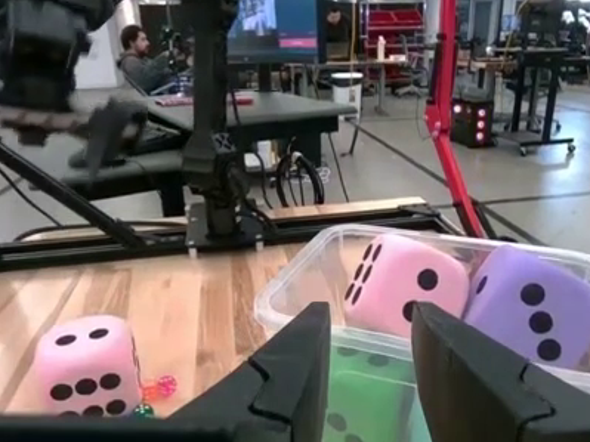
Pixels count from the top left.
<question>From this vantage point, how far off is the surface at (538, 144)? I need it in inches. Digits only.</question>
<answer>171.6</answer>
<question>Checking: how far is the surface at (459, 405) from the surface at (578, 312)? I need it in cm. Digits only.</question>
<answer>31.3</answer>
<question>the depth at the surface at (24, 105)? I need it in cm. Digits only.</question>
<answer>42.5</answer>
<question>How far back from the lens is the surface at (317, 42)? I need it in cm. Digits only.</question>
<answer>104.2</answer>
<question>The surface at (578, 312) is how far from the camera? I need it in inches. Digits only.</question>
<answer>13.0</answer>
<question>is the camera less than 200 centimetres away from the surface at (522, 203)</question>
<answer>no</answer>
